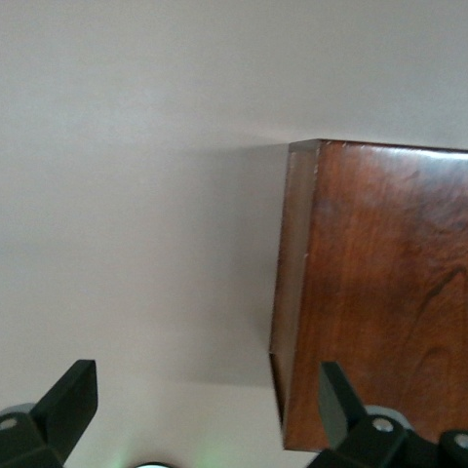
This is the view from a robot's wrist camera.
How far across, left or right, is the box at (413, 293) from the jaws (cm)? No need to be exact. 20 cm right
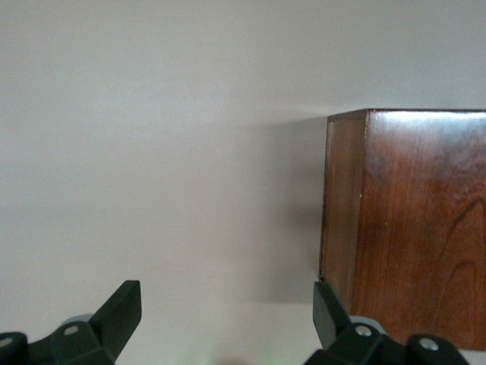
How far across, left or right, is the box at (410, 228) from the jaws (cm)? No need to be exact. 23 cm right
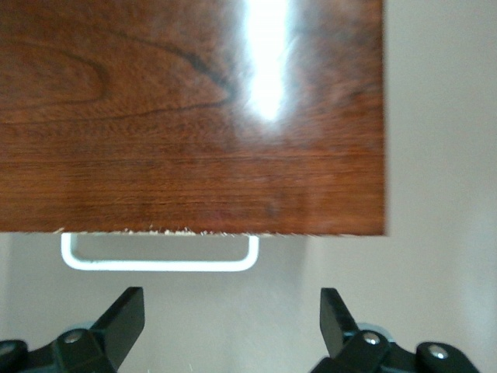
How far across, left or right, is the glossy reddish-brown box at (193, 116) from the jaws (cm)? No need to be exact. 3 cm left
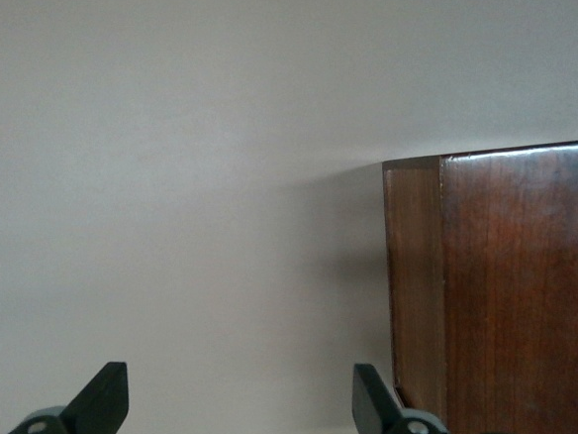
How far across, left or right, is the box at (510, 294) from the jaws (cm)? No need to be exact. 23 cm right
